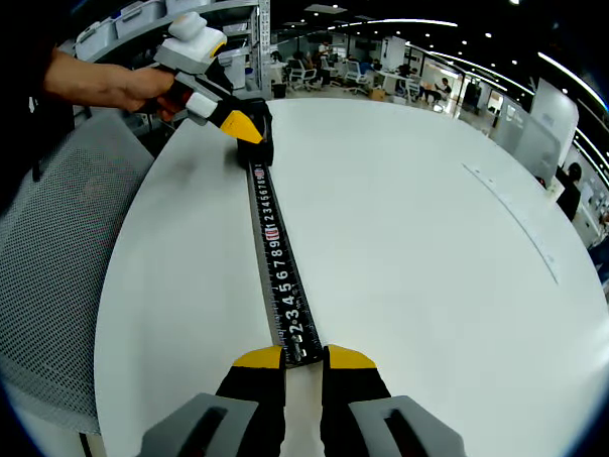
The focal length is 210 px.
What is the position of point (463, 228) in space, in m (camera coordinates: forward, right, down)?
(0.206, 0.191, -0.003)

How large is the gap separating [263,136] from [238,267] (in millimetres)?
164

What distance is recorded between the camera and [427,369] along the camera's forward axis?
0.111 metres

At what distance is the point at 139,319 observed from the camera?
0.421 ft

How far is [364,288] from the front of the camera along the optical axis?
0.519 ft

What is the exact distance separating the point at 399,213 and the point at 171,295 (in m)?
0.237

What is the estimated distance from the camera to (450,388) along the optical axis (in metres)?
0.096

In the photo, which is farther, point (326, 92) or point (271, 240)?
point (326, 92)

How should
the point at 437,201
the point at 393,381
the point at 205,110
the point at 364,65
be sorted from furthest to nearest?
1. the point at 364,65
2. the point at 437,201
3. the point at 205,110
4. the point at 393,381

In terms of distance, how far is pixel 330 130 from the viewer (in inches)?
14.33

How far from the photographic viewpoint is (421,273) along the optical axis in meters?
0.166

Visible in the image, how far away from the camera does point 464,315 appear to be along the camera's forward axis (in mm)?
137

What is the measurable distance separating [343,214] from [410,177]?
0.137 m

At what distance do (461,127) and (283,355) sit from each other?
82.3 centimetres

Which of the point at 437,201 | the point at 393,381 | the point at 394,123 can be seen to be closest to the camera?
the point at 393,381

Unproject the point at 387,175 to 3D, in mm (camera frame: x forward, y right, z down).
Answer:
(267, 112, -73)

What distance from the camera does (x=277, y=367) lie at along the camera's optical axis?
7.7 cm

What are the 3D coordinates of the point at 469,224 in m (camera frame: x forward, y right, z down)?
(0.211, 0.208, -0.008)

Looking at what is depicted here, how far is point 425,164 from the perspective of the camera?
0.299m

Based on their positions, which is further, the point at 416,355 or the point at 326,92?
the point at 326,92

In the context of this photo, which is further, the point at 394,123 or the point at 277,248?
the point at 394,123

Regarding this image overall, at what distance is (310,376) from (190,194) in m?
0.238

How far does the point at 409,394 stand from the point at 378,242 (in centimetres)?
13.4
